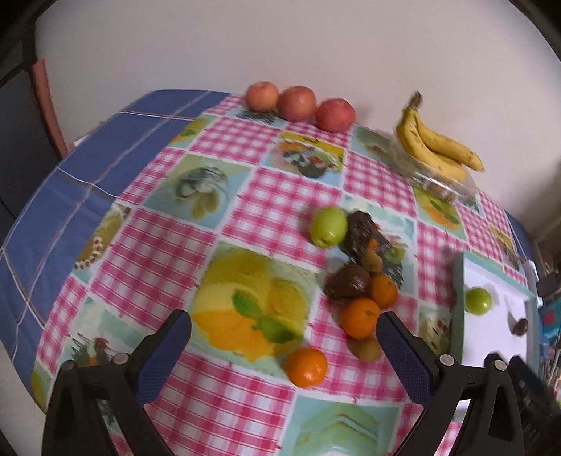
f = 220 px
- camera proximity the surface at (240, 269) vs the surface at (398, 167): the surface at (240, 269)
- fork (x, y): not in frame
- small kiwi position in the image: (367, 349)
